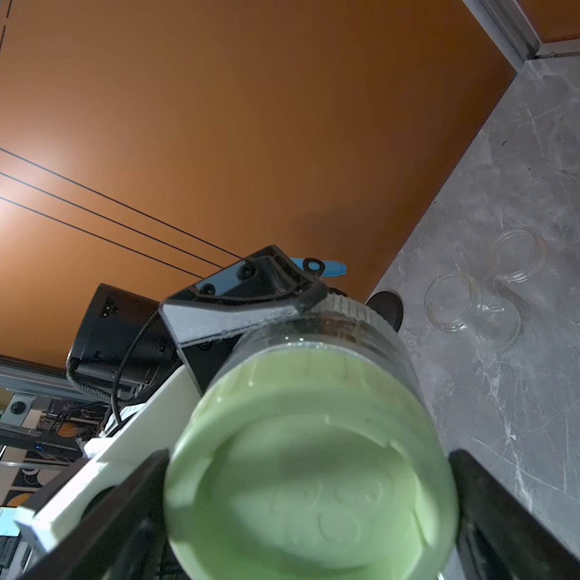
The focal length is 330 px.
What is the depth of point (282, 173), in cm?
63.9
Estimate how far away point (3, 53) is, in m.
0.455
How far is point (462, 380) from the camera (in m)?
0.517
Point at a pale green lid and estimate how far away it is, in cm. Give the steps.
Pixel: (311, 484)
Opposite edges: (170, 463), (447, 463)
Apparent span = 447 - 170 = 277 px
Actual span: about 6.8 cm
Depth = focal length * actual span / apparent span = 330 * 6.8 / 277 = 8.1 cm
